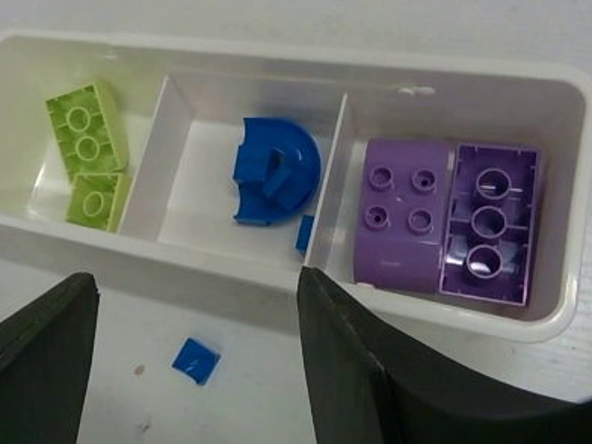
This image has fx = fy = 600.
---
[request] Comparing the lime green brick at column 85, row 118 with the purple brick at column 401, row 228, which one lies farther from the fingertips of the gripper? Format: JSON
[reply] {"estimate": "lime green brick"}
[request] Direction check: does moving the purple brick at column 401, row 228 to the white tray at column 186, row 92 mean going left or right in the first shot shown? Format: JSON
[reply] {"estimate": "left"}
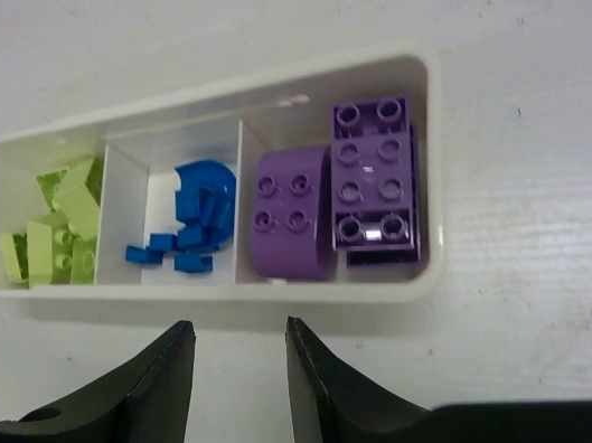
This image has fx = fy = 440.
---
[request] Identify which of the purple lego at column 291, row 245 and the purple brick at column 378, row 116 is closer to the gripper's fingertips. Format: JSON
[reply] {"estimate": "purple lego"}
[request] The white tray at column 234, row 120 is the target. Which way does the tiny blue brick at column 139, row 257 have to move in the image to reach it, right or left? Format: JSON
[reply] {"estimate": "right"}
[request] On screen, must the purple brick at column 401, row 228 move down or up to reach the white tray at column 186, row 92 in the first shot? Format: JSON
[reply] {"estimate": "up"}
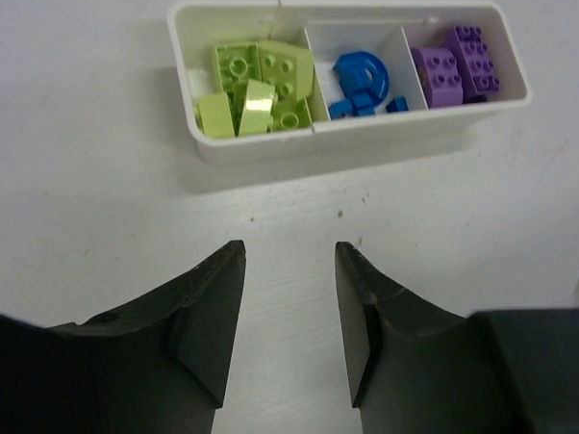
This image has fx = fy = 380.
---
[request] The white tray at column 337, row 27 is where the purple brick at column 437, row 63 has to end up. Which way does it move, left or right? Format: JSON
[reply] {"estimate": "left"}
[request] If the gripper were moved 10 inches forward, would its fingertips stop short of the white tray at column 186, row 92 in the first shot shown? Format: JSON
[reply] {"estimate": false}
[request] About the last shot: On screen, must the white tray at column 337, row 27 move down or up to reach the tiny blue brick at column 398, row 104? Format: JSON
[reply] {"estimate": "down"}
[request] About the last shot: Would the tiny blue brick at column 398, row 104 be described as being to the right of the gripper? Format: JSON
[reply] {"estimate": true}
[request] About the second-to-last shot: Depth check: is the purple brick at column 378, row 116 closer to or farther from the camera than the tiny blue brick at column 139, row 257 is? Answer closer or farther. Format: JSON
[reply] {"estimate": "closer"}
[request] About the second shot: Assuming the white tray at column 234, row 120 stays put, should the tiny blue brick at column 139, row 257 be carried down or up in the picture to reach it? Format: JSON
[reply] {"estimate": "up"}
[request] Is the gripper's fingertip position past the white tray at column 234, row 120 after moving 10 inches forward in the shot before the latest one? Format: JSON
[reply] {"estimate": true}
